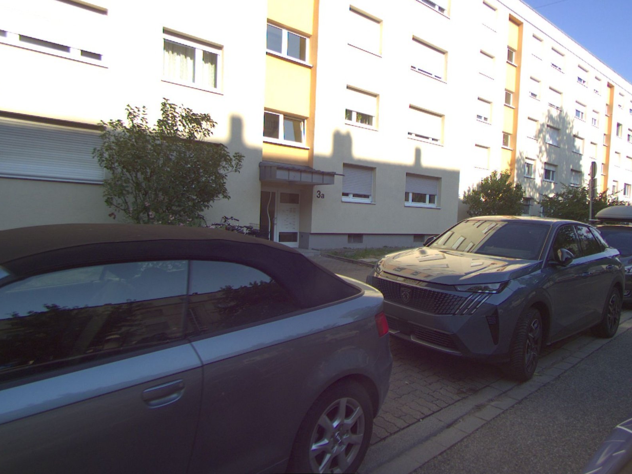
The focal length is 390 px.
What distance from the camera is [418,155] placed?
16819 millimetres

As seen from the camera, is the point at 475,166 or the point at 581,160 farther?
the point at 581,160

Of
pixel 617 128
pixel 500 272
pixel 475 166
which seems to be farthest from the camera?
pixel 617 128

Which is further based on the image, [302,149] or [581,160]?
[581,160]

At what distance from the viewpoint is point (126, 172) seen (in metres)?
9.91

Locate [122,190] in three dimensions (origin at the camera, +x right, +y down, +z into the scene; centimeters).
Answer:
(-403, -93, 815)

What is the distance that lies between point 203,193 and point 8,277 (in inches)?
317

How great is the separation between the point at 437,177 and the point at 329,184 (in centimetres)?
650

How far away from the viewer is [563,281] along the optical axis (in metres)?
4.31

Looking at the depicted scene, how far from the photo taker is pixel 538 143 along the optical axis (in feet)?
93.2

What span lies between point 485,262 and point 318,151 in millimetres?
10154

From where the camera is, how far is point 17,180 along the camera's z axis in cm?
871

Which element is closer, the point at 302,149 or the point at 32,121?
the point at 32,121

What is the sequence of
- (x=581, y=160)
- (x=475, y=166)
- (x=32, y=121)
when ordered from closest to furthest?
(x=32, y=121) → (x=475, y=166) → (x=581, y=160)

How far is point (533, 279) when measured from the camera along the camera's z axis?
3.92m

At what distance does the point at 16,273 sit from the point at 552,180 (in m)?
34.9

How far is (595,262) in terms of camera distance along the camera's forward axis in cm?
502

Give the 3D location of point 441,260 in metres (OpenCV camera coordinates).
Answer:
(1.37, 0.25, 4.29)

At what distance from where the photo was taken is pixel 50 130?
9.18 meters

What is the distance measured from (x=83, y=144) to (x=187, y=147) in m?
2.49

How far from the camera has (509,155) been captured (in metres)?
26.8

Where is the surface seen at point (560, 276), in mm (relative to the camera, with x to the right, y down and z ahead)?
(2696, 417, 4340)

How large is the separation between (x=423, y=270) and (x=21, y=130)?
9508 millimetres
